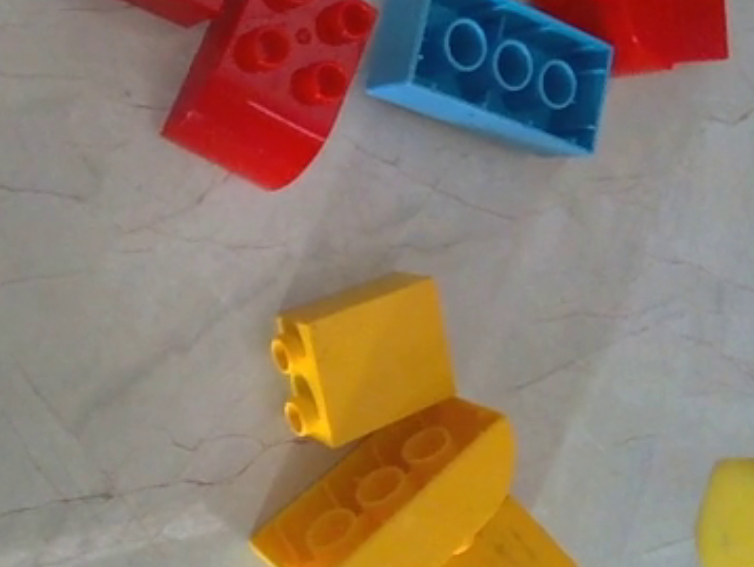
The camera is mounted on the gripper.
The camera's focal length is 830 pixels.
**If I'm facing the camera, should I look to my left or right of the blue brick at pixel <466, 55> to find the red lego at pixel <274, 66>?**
Right

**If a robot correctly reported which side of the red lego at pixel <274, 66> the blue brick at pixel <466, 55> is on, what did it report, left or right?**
Right

